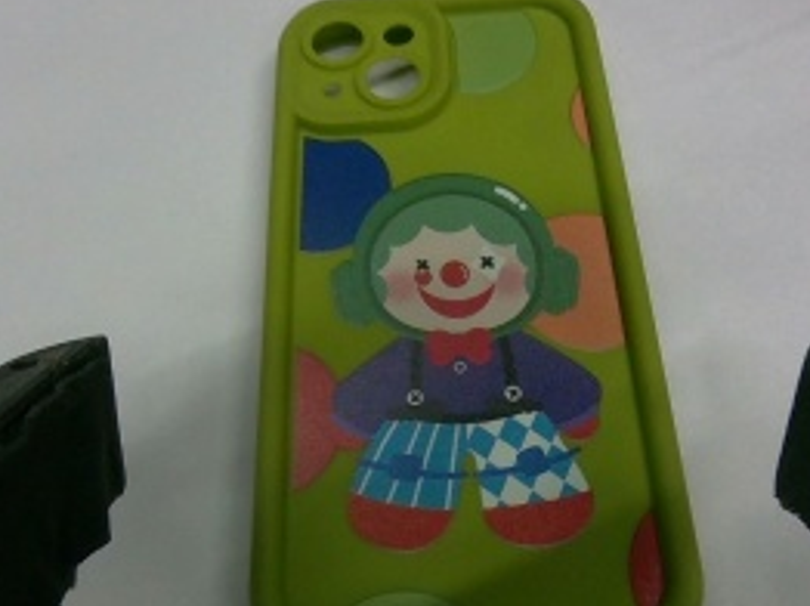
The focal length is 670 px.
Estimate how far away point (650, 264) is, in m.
0.147
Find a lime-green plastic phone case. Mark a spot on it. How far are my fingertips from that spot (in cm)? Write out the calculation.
Where the fingertips would meet: at (443, 385), depth ~ 11.4 cm
Lime-green plastic phone case: at (474, 539), depth ~ 11.6 cm
Ahead = object depth - fingertip depth = 11.6 - 11.4 = 0.2 cm
Right of the fingertips ~ 0.6 cm
Down from the fingertips ~ 2.7 cm
Distance = sqrt(ahead**2 + right**2 + down**2) = sqrt(0.2**2 + 0.6**2 + 2.7**2) = 2.8 cm
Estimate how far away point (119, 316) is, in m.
0.152
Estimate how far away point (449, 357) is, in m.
0.130
